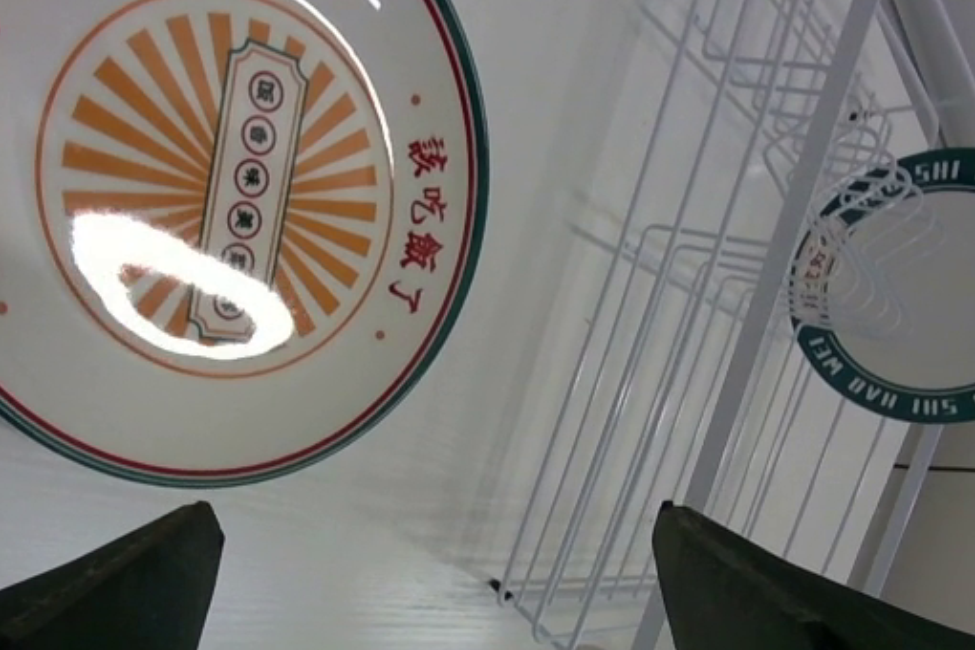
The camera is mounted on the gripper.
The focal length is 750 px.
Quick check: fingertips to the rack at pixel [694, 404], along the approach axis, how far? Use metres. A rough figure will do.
0.25
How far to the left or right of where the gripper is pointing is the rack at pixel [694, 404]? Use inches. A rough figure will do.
6 to the right
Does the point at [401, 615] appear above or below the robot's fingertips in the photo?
below
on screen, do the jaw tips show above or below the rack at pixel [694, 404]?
below
